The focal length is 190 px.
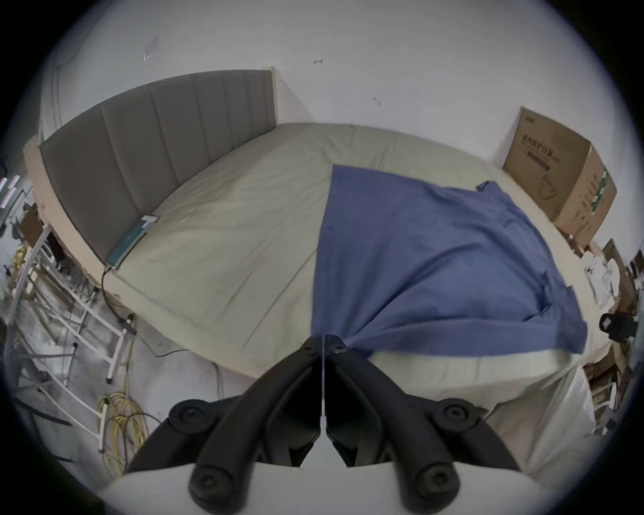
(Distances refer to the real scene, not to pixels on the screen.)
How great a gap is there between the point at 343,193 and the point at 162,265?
0.369 meters

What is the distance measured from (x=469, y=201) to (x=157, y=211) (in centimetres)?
78.5

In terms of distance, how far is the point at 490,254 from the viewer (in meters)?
0.259

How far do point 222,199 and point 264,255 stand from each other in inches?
8.37

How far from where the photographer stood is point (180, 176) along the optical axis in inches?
17.43

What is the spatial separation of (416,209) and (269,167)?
0.390 m

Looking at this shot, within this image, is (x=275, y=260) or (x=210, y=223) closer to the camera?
(x=275, y=260)

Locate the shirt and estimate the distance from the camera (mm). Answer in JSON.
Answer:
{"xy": [436, 260], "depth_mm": 256}

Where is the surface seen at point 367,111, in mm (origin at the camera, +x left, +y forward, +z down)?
(-254, 848, -828)

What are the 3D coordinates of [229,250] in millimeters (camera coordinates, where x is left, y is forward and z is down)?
(142, 272, -12)

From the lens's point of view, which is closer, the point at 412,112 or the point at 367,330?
the point at 367,330

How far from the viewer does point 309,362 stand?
79mm

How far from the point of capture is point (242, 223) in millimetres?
315

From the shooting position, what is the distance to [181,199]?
0.392 m

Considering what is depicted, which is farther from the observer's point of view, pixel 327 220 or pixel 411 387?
pixel 327 220

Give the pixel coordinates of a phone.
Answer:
[131,241]

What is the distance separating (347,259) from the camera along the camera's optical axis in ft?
0.852

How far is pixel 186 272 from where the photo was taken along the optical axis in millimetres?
245

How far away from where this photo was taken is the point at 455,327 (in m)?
0.182
